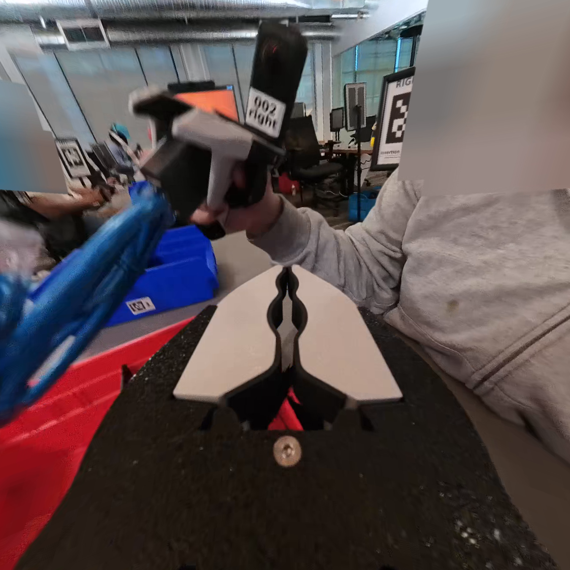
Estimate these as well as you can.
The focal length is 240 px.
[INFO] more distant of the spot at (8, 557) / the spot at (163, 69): spot at (163, 69)
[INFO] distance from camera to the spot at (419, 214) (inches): 11
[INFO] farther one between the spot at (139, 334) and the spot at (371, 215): spot at (139, 334)
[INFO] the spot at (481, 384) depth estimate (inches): 10
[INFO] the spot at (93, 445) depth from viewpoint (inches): 2
